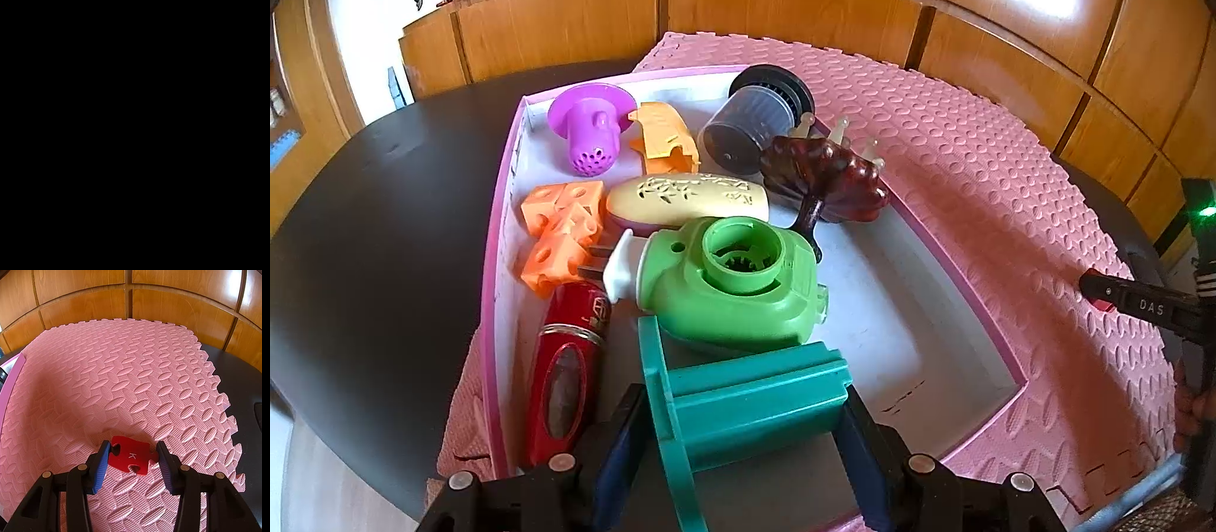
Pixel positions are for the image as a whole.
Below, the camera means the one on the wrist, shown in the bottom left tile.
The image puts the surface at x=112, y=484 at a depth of ten centimetres.
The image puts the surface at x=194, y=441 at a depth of thirteen centimetres.
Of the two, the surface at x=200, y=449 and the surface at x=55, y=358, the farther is the surface at x=55, y=358.
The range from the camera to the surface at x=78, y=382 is eighteen centimetres.
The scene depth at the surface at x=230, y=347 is thirty-five centimetres.
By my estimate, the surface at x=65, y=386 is eighteen centimetres from the camera.
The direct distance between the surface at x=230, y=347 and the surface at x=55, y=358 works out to sixty centimetres.
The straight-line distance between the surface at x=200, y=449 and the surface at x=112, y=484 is ten centimetres.
